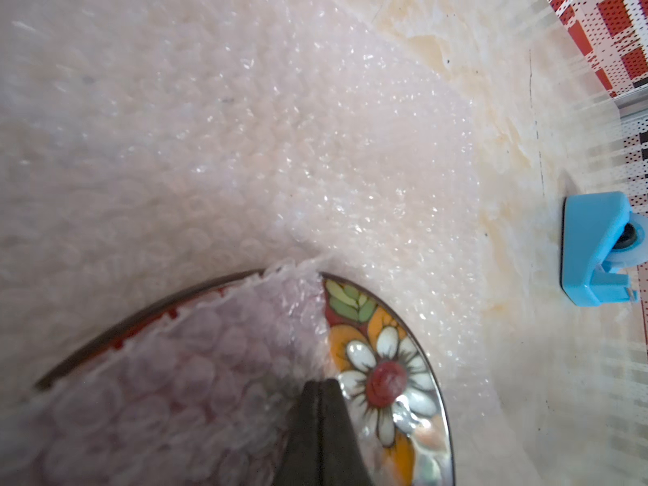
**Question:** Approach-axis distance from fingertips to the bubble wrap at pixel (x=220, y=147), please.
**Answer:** 3.7 cm.

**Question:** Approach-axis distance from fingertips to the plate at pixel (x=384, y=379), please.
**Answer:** 1.3 cm.

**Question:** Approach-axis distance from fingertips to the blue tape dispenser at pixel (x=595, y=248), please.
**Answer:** 15.3 cm.

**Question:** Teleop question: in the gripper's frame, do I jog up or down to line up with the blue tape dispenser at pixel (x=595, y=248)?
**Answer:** Down.

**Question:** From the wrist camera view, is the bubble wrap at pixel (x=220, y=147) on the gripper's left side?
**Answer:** Yes.

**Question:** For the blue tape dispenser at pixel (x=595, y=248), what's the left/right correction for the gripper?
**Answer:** Right by 25.2 cm.

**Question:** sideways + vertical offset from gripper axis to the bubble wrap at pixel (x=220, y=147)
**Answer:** Left by 3.4 cm; up by 7.2 cm.

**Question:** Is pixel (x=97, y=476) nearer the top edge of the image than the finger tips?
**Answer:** No.

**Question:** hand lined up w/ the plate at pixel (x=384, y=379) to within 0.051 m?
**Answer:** Yes.

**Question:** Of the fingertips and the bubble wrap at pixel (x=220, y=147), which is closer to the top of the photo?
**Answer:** The bubble wrap at pixel (x=220, y=147).

